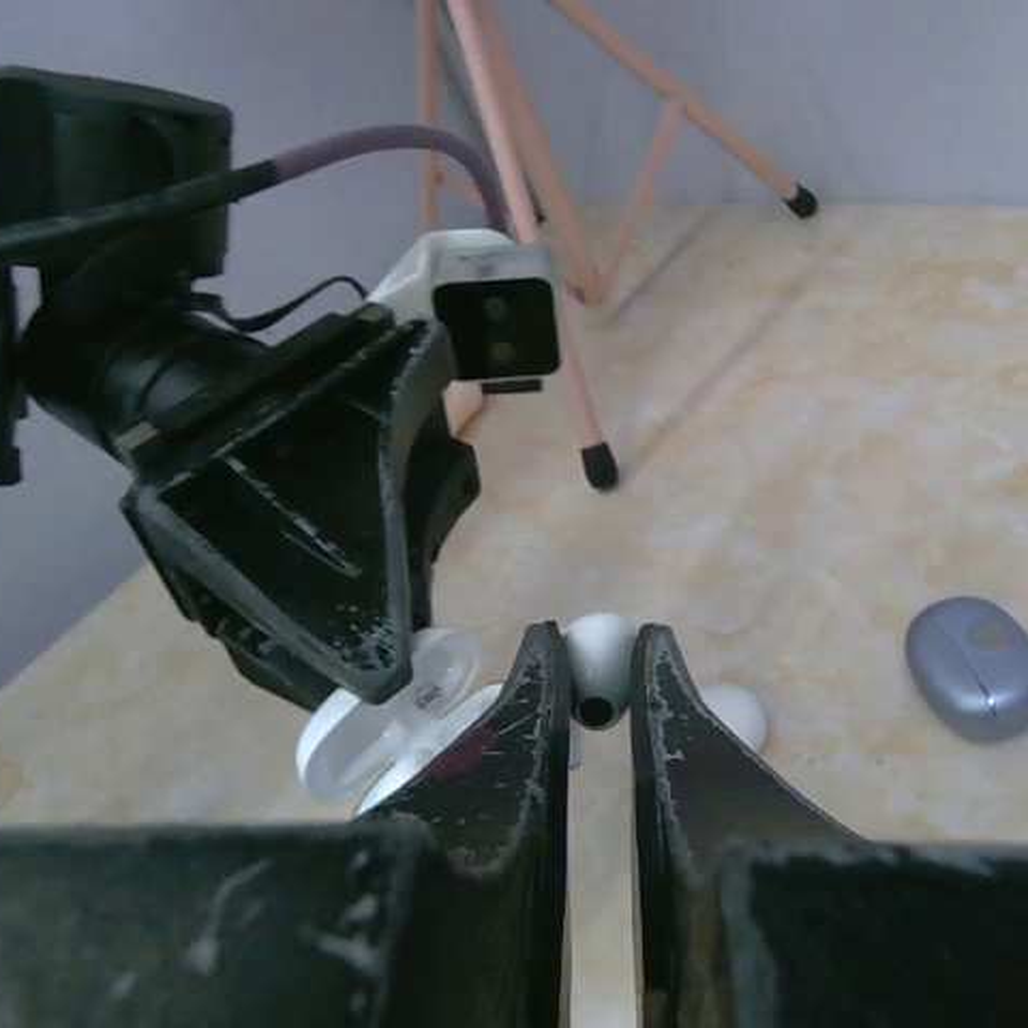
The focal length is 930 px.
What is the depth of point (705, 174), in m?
0.80
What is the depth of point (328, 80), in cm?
77.4
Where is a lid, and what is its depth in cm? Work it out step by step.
Pixel: (360, 733)
Edges: (299, 779), (476, 639)
Apparent size = sqrt((476 - 299)**2 + (779 - 639)**2) = 226 px
Real size ~ 5.1 cm
Distance from the camera = focal length * real size / apparent size = 930 * 5.1 / 226 = 21.0 cm
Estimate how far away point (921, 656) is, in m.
0.37
